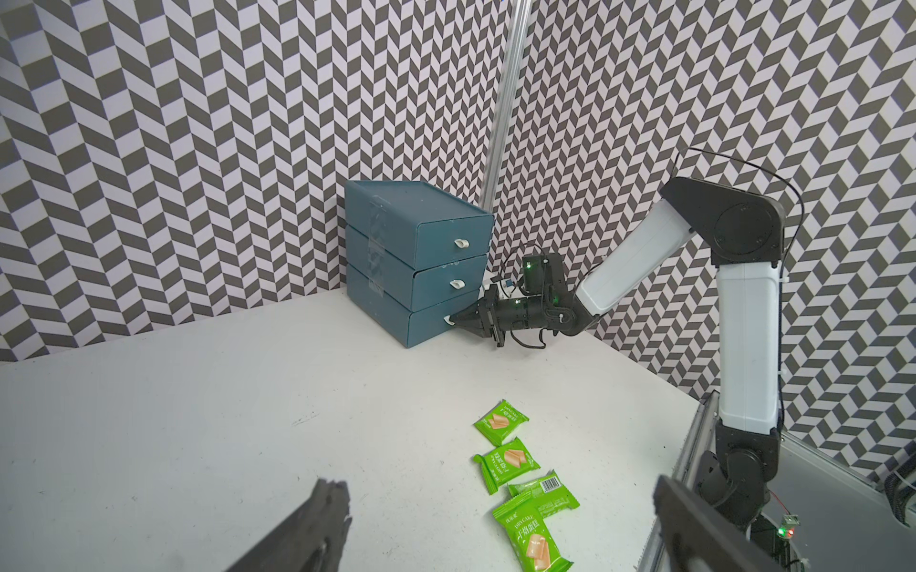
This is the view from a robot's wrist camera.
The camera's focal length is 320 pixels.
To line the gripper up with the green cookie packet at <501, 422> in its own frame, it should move 0.027 meters to the right and 0.283 meters down.
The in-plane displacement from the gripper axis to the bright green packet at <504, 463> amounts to 0.027 meters to the right and 0.285 meters down.
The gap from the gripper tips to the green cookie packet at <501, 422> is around 0.413 meters.
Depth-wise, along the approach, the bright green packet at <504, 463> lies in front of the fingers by 0.233 meters.
